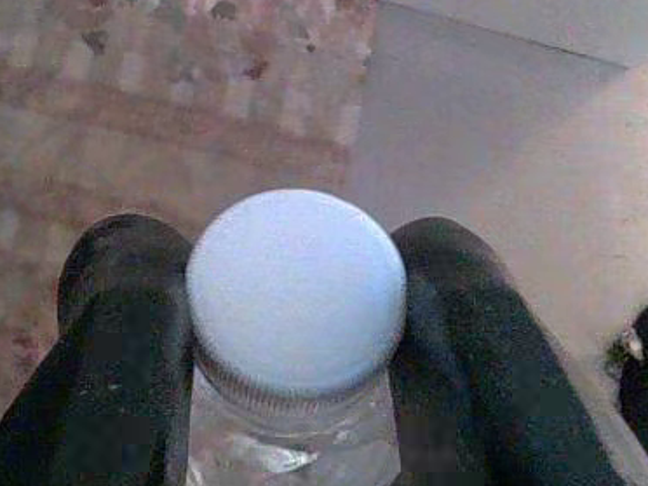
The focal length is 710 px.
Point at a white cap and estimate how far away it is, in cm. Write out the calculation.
Pixel: (293, 272)
Opposite edges: (189, 294), (405, 294)
Apparent span = 405 - 189 = 216 px
Physical span ≈ 2.5 cm
Depth = focal length · physical span / apparent span = 710 · 2.5 / 216 = 8.2 cm
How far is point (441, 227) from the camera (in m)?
0.094
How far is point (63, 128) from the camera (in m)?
0.666
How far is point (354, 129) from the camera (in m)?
0.644
